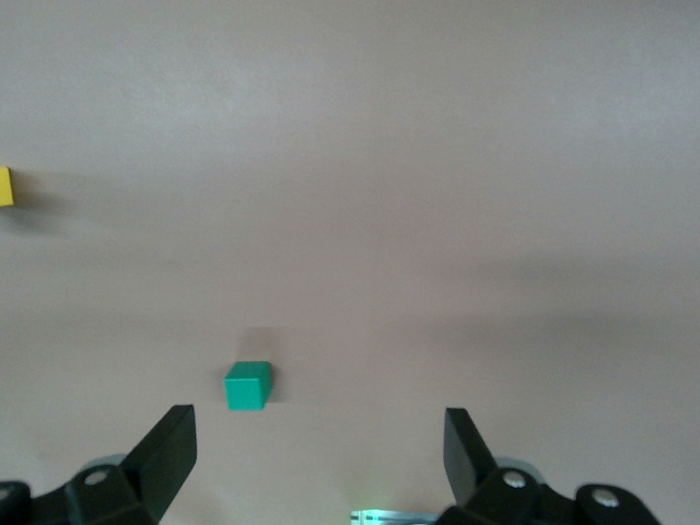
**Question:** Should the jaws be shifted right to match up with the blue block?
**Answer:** no

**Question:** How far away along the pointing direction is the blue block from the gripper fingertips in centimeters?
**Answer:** about 39.9 cm

